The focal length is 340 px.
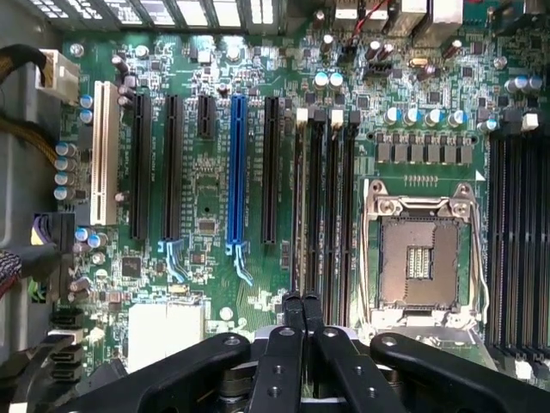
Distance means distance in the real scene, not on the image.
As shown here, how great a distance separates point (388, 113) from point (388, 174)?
0.037 metres

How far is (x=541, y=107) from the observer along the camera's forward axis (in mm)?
215

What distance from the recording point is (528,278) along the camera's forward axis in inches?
8.32

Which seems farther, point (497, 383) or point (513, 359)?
point (513, 359)

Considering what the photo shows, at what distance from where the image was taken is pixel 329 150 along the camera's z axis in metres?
0.211

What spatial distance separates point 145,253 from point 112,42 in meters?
0.136

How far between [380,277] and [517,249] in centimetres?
8.9

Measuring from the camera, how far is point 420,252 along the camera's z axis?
21.2 centimetres

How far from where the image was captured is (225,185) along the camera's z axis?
0.215 m

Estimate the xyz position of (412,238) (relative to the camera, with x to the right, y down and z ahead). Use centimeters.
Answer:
(8.7, 1.8, 21.2)

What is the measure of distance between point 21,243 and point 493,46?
31.3cm

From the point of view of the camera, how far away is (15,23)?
0.613 feet

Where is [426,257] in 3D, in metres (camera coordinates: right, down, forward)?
(0.096, 0.030, 0.212)

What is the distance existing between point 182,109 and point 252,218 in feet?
0.268

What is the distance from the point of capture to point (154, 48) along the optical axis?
21.4 cm

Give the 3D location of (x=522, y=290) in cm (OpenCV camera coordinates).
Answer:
(15.6, 5.0, 21.1)

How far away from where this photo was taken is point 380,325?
20.9cm

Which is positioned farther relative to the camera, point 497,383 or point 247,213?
point 247,213

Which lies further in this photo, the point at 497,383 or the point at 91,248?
the point at 91,248

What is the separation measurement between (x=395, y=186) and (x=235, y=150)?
4.05 inches

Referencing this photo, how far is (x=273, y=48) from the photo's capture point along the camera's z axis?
0.705 feet
